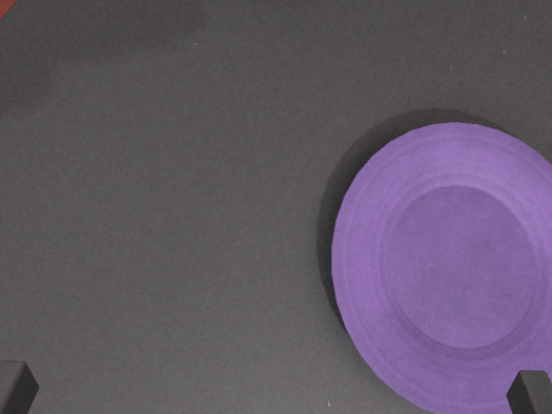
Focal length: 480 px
How far off is the plate located at <464, 268> from the point at <52, 106>? [cm] Just the number. Answer: 25.9
Where along the depth axis is the plate located at <464, 268>, counting from the camera? [cm] Just the number. Answer: 29.5
How far does the camera sit from the point at <204, 17>? [cm] Just the number. Answer: 29.7
40cm: is the point at <231, 309> farther than that from the camera? Answer: No
Distance between the point at <130, 251> and the point at <367, 105> please
[cm] Just the number. Answer: 16.8
